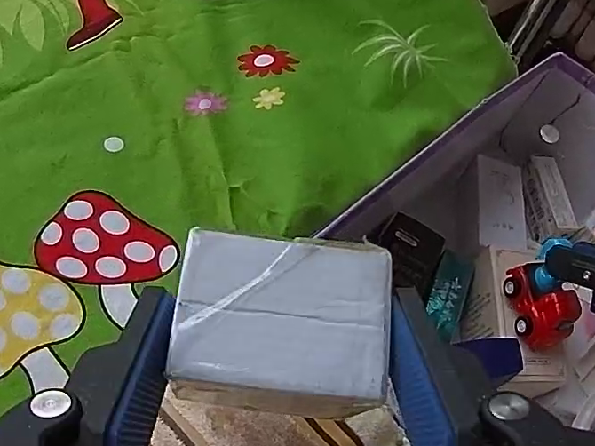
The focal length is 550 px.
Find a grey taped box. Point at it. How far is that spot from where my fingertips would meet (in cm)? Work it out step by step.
Where the fingertips would meet: pixel (275, 300), depth ≈ 13.1 cm
Grey taped box: pixel (283, 326), depth ≈ 10.5 cm
Ahead = object depth − fingertip depth = 10.5 − 13.1 = -2.6 cm
Right of the fingertips ≈ 0.2 cm
Down from the fingertips ≈ -0.1 cm
Total distance = √(ahead² + right² + down²) = √((-2.6)² + 0.2² + (-0.1)²) = 2.6 cm
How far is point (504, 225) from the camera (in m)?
0.368
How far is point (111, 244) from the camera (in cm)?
23.3
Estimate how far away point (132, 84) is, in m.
0.291
